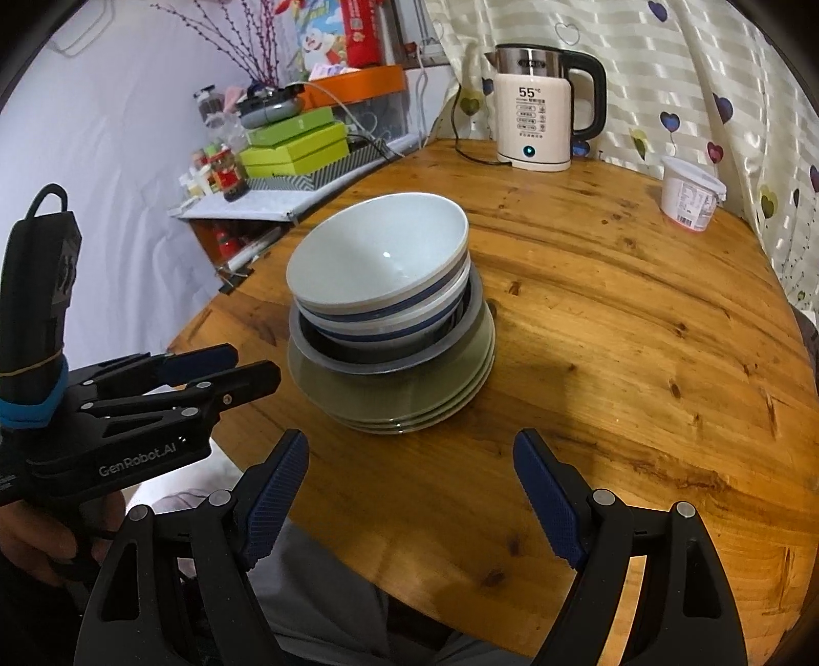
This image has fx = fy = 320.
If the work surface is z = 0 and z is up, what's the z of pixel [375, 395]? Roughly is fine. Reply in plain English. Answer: It's 3 centimetres up.
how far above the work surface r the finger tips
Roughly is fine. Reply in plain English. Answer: I'd estimate 7 centimetres.
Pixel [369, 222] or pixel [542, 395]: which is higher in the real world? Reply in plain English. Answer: It's pixel [369, 222].
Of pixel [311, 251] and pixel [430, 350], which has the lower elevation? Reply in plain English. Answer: It's pixel [430, 350].
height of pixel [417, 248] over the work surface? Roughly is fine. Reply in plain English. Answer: Its height is 8 centimetres.
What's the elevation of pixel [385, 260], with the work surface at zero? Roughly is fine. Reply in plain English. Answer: It's 7 centimetres up.
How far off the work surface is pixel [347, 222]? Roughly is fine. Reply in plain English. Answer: It's 9 centimetres up.
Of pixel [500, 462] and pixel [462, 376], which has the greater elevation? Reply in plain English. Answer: It's pixel [462, 376].
